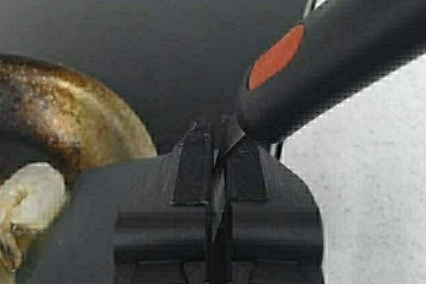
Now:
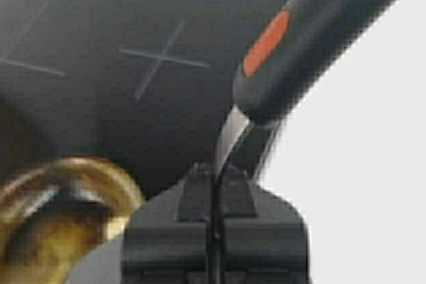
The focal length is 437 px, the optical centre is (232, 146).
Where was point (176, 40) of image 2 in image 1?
out of view
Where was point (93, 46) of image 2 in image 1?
out of view
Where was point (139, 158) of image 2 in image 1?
[103, 41]
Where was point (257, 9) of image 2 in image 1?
out of view
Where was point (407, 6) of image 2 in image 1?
out of view
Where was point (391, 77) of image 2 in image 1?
out of view
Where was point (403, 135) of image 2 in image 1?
out of view
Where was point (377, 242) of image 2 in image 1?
out of view
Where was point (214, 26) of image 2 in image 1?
out of view
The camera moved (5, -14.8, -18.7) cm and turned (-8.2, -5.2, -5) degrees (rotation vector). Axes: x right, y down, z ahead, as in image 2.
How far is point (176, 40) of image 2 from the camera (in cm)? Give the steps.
Match in image 1: out of view, so can't triangulate
Estimated depth ≈ 59.5 cm
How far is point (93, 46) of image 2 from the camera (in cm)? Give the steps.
Match in image 1: out of view, so can't triangulate
Estimated depth ≈ 62.3 cm
